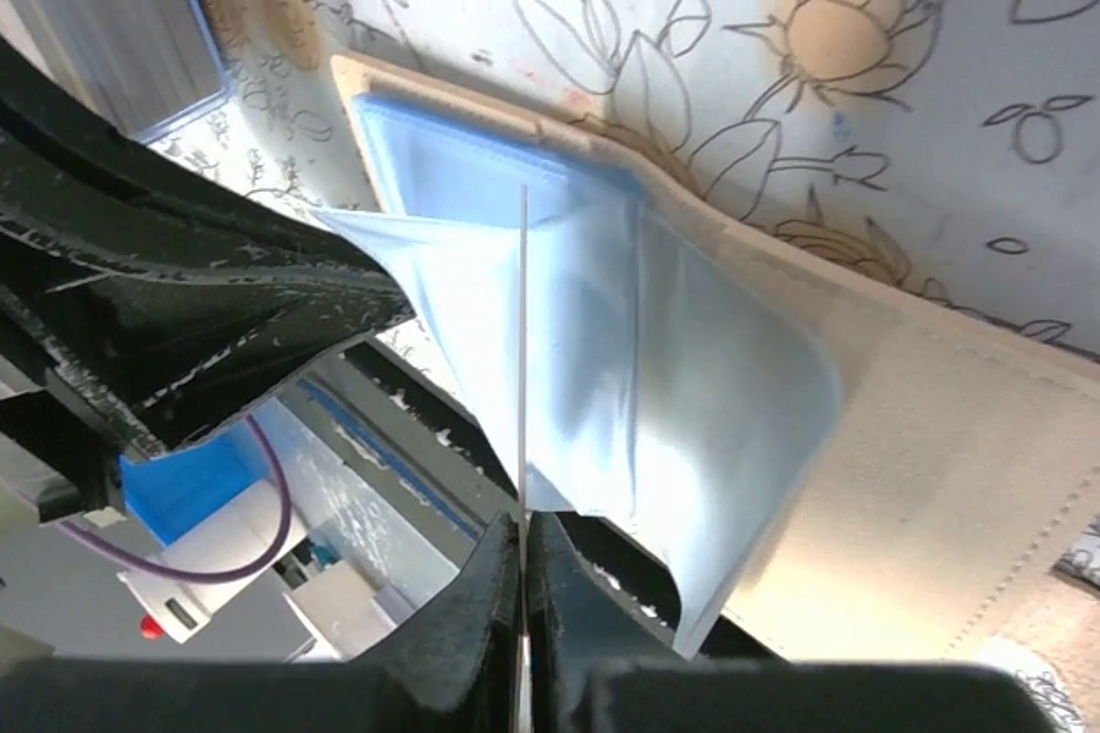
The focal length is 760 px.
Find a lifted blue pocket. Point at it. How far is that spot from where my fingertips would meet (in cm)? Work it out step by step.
Where the fingertips would meet: at (526, 524), depth: about 14.9 cm
Lifted blue pocket: at (691, 350), depth: about 14.0 cm
Ahead = object depth - fingertip depth = 14.0 - 14.9 = -0.9 cm
Right of the fingertips: about 3.0 cm
Down from the fingertips: about -3.3 cm
Straight-line distance = sqrt(ahead^2 + right^2 + down^2) = sqrt((-0.9)^2 + 3.0^2 + (-3.3)^2) = 4.5 cm
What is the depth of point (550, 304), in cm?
15.6
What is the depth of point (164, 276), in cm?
15.6
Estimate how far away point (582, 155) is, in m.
0.13
